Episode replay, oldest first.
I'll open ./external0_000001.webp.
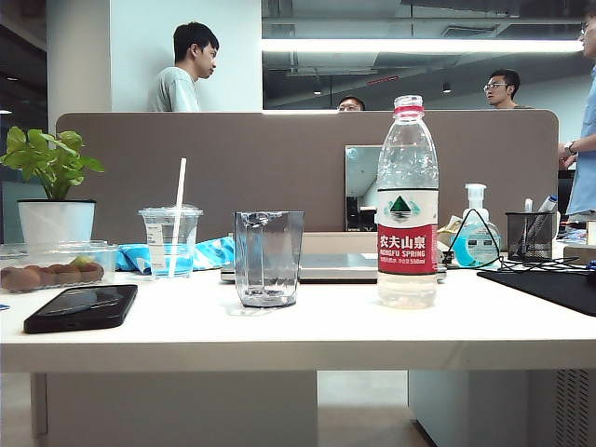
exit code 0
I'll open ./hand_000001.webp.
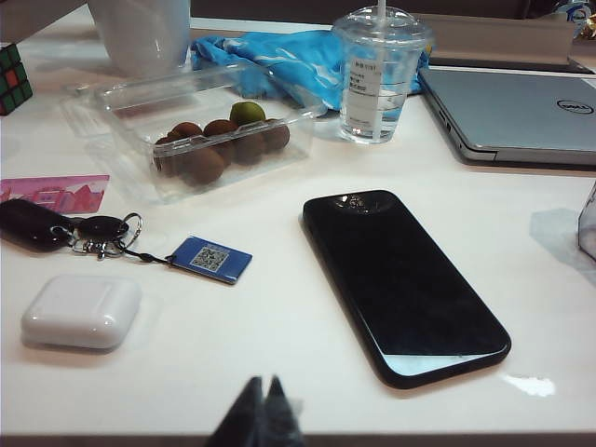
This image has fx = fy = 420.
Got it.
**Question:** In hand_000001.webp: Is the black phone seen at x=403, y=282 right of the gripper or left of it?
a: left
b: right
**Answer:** b

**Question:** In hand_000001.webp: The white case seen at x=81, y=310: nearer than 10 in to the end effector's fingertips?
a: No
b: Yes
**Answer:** b

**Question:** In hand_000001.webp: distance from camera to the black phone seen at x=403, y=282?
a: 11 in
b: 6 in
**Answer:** a

